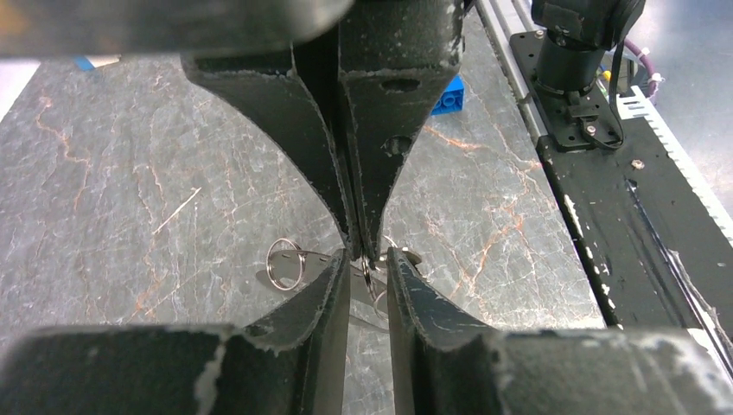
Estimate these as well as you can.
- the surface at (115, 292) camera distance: 14.1 in
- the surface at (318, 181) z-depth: 4.6 in
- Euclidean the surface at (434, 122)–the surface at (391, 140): 13.6 in
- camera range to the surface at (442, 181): 15.1 in
